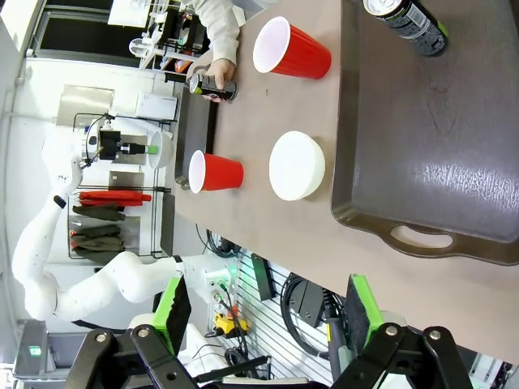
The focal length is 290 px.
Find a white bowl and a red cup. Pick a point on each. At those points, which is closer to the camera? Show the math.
White bowl: pixel (296, 166), depth ≈ 45.6 cm
Red cup: pixel (285, 50), depth ≈ 38.9 cm
Compare the depths: 38.9 < 45.6
Closer: red cup
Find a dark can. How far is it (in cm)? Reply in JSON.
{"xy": [203, 84], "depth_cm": 66.6}
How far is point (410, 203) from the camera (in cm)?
33.8
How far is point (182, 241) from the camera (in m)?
3.649
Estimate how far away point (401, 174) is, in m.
0.348
